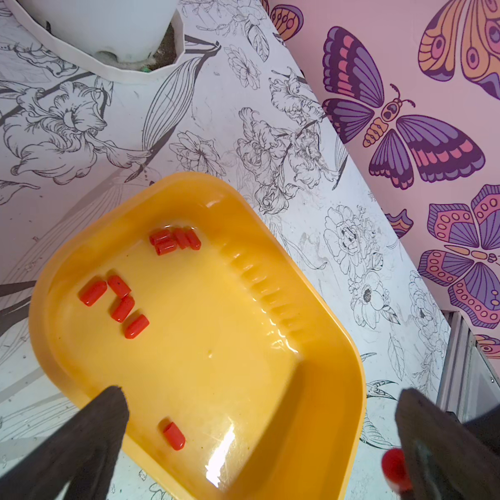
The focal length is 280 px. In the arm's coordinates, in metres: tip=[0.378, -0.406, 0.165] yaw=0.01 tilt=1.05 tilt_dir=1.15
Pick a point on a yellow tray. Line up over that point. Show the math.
Yellow tray: at (241, 363)
Going straight down, the gripper lands at: (143, 396)
Error right in the image ≈ 0.084 m
Error up in the image ≈ 0.024 m
Image right, in the arm's axes = (cos(yaw), sin(yaw)) = (cos(0.01), sin(0.01)) = (1.000, 0.010)
Image up, in the arm's axes = (-sin(yaw), cos(yaw)) = (-0.010, 1.000)
Move = error right * image right + error up * image up = 0.084 * (1.000, 0.010) + 0.024 * (-0.010, 1.000) = (0.084, 0.025) m
New position = tip + move = (0.378, -0.406) + (0.084, 0.025) = (0.462, -0.381) m
Distance to move = sqrt(0.084^2 + 0.025^2) = 0.088 m
Lined up to begin with (within 0.02 m)? 0.088 >= 0.02, so no
